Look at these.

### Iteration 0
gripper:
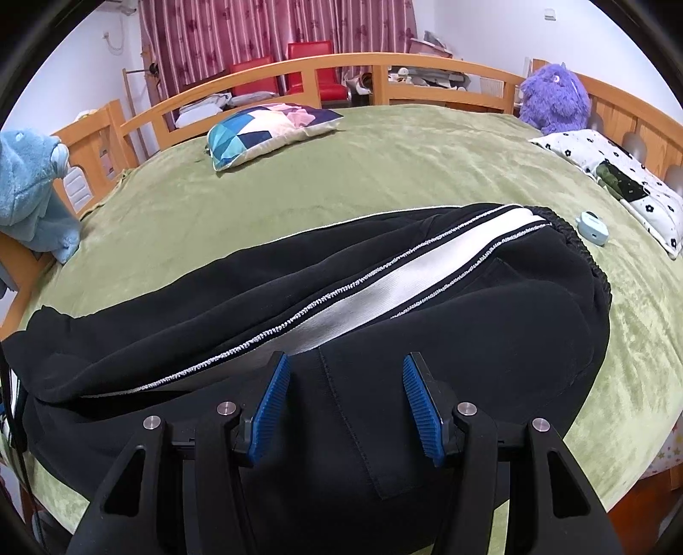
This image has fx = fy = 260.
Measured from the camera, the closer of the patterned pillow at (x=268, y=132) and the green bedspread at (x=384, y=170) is the green bedspread.

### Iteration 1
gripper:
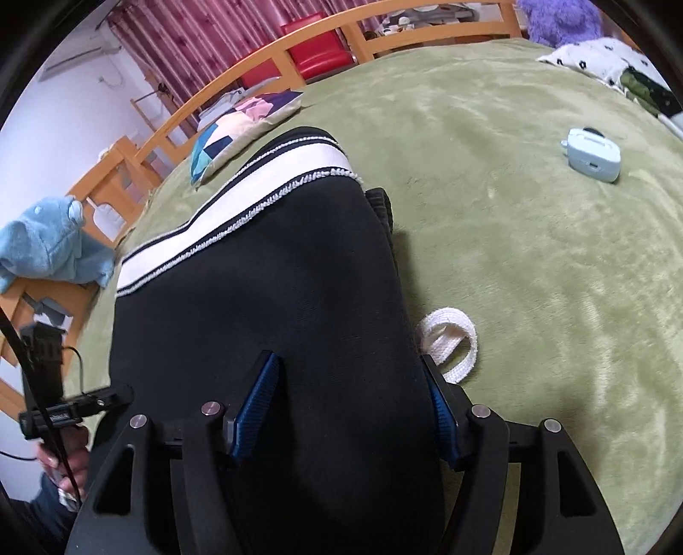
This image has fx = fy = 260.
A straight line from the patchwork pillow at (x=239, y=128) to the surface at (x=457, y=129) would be 52.8 cm long.
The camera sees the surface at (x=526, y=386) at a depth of 9.9 cm.
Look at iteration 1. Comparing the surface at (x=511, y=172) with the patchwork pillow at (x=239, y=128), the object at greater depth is the patchwork pillow at (x=239, y=128).
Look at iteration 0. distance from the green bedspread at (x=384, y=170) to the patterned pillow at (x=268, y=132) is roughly 31.1 cm
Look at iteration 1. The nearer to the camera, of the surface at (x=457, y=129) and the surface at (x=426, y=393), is the surface at (x=426, y=393).
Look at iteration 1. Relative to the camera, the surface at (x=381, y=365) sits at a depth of 9.1 cm.
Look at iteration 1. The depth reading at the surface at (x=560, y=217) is 13.6 cm.
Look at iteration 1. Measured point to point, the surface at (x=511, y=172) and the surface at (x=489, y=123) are 11.1 cm apart.
